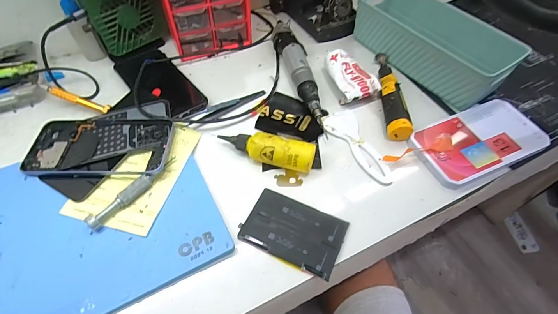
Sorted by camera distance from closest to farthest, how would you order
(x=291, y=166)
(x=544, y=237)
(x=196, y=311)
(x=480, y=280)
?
(x=196, y=311)
(x=291, y=166)
(x=480, y=280)
(x=544, y=237)

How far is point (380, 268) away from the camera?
54.8cm

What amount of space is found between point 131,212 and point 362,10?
0.458 m

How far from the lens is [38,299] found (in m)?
0.290

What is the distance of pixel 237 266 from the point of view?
1.045 ft

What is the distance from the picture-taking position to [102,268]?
308 mm

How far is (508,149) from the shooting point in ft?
1.306

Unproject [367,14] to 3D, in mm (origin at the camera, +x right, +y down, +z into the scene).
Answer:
(144, -231, 508)

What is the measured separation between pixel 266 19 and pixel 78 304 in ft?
1.700

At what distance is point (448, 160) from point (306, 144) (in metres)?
0.179

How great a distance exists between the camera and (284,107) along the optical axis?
0.454 metres

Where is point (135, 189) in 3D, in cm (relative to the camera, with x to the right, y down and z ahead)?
(-15.9, 3.6, 34.5)

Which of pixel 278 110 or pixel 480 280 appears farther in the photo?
pixel 480 280

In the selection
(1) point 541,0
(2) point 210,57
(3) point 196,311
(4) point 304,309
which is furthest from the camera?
(4) point 304,309

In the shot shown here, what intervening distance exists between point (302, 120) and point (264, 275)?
215 millimetres

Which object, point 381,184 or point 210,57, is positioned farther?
point 210,57

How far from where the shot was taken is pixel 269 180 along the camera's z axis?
1.248ft

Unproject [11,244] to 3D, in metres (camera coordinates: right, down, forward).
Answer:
(-0.272, 0.089, 0.317)

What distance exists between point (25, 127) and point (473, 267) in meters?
1.293

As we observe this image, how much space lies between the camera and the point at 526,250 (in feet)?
3.735

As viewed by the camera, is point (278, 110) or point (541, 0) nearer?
point (278, 110)

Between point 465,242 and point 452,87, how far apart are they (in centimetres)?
92.2

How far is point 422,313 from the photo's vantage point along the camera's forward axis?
1.018 m
